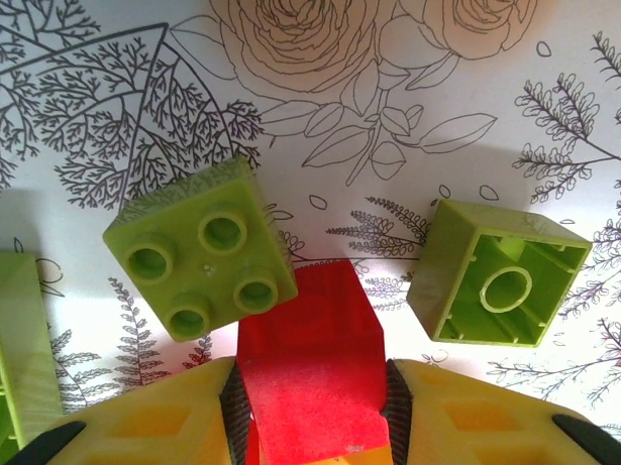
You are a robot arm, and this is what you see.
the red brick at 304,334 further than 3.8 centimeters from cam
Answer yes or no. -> yes
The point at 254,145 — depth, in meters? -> 0.094
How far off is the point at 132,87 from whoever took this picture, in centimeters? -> 8.5
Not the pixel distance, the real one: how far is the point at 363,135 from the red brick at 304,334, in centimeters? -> 4.9
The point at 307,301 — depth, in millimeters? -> 97
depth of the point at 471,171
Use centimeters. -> 10.5
